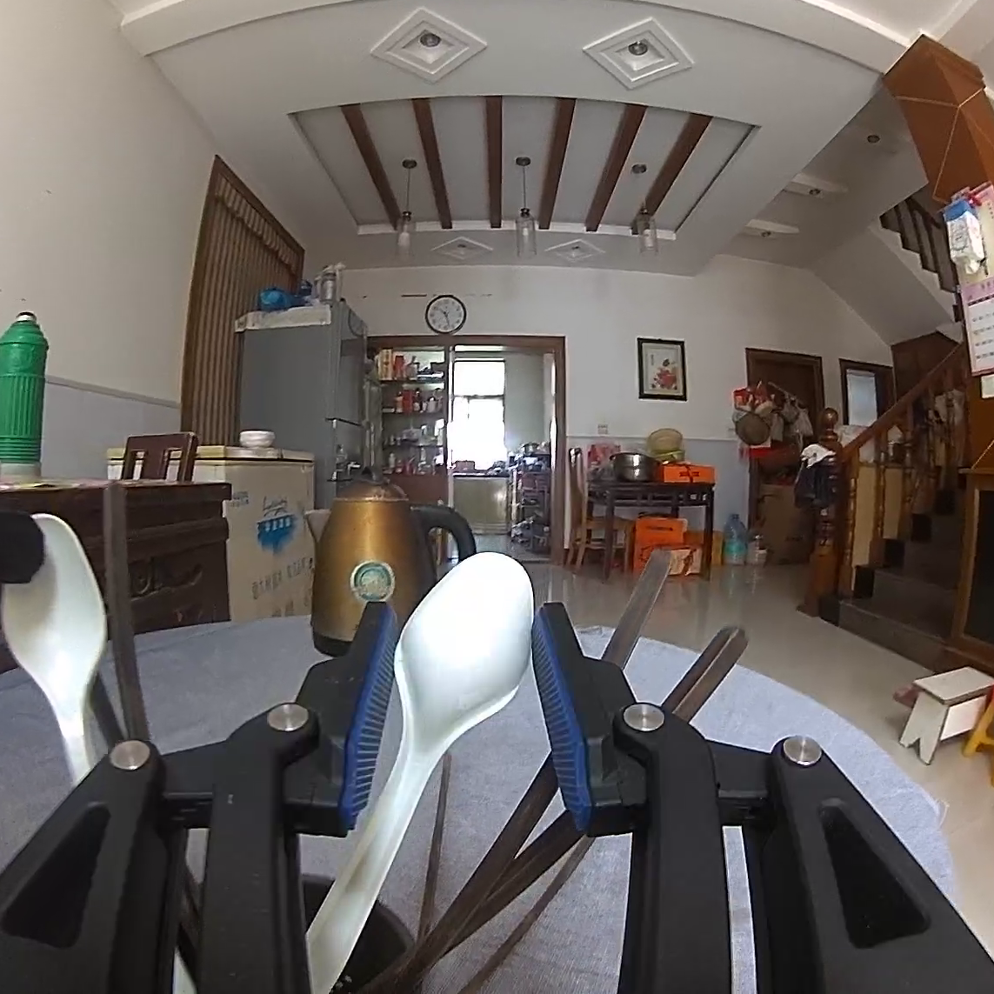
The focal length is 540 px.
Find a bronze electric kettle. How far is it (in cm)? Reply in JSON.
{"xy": [373, 552], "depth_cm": 62.8}
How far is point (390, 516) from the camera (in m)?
0.649
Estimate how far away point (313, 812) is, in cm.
6.0
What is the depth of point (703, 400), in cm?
461.9
